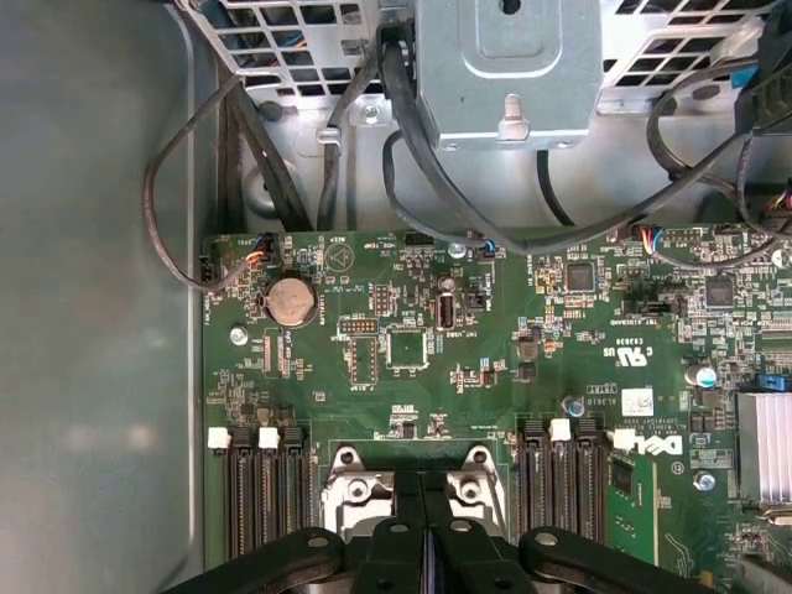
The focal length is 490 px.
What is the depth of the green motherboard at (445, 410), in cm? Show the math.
Physical span ≈ 22.5 cm
Edges: (204, 410), (736, 410)
Span in pixels = 736 − 204 = 532 px
Distance = focal length × physical span ÷ span in pixels = 490 × 22.5 ÷ 532 = 20.7 cm
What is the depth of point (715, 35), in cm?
17.7
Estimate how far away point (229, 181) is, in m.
0.228
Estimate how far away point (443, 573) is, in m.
0.103
